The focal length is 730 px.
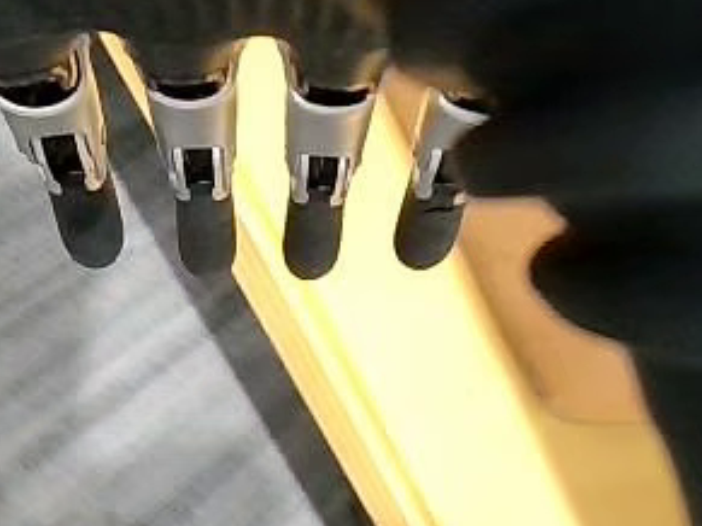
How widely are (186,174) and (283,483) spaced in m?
0.584

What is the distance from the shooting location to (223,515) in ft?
2.112

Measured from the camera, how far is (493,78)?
0.226 ft

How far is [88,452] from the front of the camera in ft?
1.900

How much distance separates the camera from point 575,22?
0.202ft

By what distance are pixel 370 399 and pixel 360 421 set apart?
0.075 ft

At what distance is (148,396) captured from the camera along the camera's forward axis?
0.622 metres

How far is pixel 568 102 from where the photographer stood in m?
0.067

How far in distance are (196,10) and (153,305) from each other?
590 mm

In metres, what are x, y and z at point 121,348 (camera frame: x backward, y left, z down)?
(-0.617, 0.202, 0.073)

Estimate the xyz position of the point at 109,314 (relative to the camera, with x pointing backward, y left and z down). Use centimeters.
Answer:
(-61.7, 21.1, 4.3)

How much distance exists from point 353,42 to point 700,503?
0.213 feet

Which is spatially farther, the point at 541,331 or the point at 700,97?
the point at 541,331

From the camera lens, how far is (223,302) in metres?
0.688

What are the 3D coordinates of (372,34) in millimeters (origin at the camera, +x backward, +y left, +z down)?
(-85, -2, -24)

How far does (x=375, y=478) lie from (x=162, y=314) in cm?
27.1

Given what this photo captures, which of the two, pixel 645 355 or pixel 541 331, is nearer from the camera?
pixel 645 355

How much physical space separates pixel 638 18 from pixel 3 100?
0.095 m

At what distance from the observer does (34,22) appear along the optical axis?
8.2 cm

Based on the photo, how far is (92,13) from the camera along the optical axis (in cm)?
8.0
